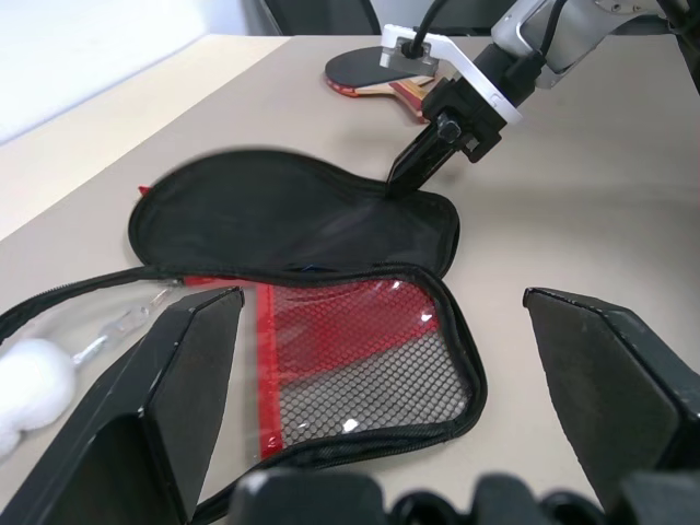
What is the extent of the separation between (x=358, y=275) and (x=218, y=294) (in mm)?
195

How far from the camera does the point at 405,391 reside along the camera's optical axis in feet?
0.743

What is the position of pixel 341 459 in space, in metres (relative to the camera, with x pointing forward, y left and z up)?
(0.199, 0.003, -0.091)

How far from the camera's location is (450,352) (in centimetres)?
23.8

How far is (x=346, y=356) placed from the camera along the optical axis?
9.61 inches

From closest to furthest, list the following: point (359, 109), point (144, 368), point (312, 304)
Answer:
1. point (144, 368)
2. point (312, 304)
3. point (359, 109)

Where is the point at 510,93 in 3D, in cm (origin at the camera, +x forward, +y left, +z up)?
(29.0, -10.9, 11.6)

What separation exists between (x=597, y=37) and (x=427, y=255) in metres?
0.178

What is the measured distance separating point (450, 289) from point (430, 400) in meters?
0.083

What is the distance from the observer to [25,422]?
0.226 meters

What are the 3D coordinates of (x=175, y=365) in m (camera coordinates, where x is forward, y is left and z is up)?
(0.065, 0.026, -0.016)

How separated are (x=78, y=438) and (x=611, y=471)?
8.2 centimetres

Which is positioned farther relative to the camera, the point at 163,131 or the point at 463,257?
the point at 163,131

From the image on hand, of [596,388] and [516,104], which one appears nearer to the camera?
[596,388]

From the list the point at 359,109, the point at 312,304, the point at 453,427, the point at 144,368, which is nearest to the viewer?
the point at 144,368

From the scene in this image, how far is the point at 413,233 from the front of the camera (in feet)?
1.079

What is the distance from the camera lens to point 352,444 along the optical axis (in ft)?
0.664

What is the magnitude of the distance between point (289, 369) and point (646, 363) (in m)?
0.197

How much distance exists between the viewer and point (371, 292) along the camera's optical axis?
0.274 metres

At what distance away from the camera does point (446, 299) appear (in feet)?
0.851

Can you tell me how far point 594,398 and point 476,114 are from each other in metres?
0.253

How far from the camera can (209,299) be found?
87 millimetres
